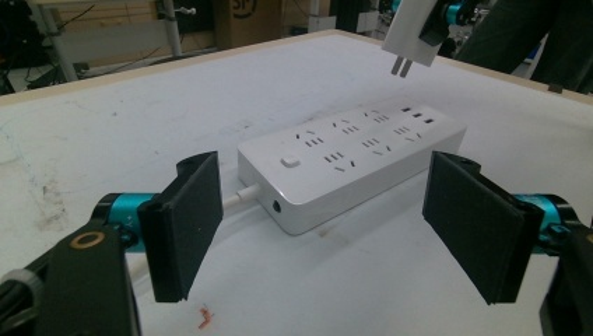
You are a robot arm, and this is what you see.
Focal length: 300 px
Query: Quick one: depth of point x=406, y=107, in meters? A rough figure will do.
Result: 0.33
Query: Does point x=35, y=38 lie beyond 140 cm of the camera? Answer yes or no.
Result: yes
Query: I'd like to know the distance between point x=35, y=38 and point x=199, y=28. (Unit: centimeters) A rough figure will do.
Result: 116
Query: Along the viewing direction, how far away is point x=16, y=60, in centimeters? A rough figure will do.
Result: 214
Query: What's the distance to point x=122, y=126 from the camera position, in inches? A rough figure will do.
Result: 12
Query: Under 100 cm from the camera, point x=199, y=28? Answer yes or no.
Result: no
